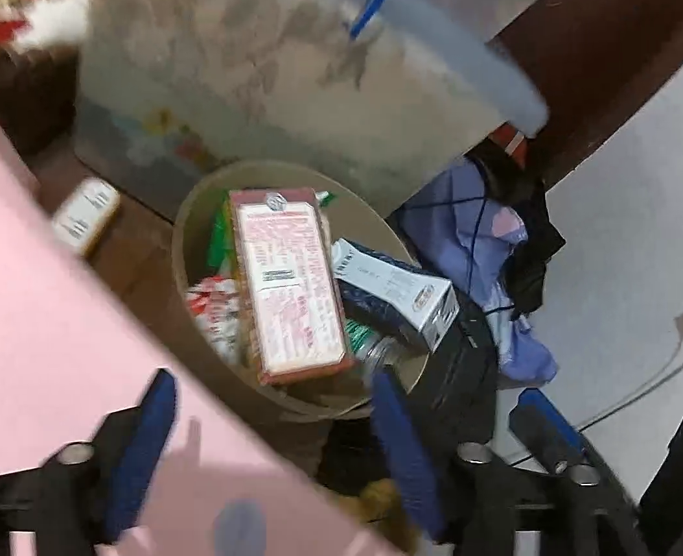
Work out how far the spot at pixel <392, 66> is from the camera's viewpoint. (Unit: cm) 27.5 cm.
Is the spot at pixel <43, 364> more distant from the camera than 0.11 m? Yes.
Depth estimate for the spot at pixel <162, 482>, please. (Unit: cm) 14.4 cm.
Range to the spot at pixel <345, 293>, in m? 0.326 m.
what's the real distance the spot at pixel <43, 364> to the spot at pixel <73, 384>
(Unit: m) 0.017 m.
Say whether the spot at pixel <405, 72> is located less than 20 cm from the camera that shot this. No.
